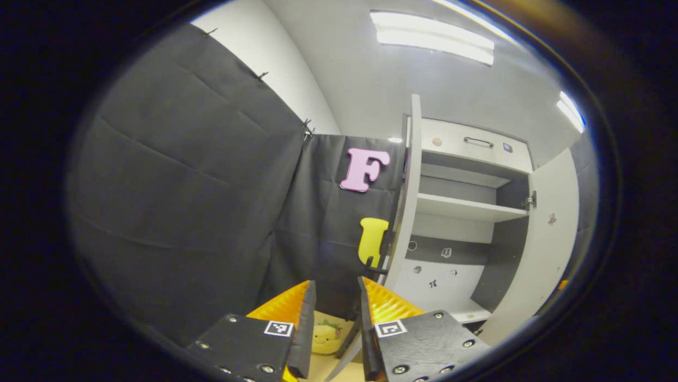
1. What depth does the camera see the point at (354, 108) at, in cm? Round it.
231
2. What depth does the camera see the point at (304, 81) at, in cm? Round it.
166
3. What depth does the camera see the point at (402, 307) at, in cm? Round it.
7
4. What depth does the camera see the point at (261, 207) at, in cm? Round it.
89
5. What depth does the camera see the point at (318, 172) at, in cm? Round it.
111
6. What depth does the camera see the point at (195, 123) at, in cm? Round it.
49
